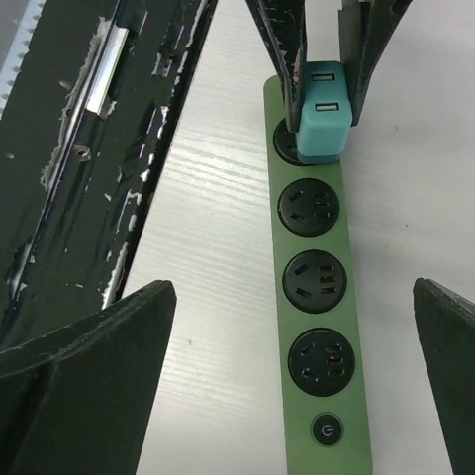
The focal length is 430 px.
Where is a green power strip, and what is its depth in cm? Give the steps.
Pixel: (323, 378)
Opposite edges: (276, 279), (352, 273)
Span in the image = √((352 − 276)² + (279 − 273)²) = 76 px
True span ≈ 4.4 cm
Distance = focal length × true span / span in the image = 430 × 4.4 / 76 = 24.9 cm
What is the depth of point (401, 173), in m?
0.30
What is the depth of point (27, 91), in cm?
30.3
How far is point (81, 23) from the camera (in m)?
0.31
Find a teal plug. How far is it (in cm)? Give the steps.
Pixel: (325, 113)
Opposite edges: (319, 163), (333, 61)
Span in the image = √((333 − 319)² + (163 − 61)²) = 103 px
True span ≈ 5.5 cm
Distance = focal length × true span / span in the image = 430 × 5.5 / 103 = 23.0 cm
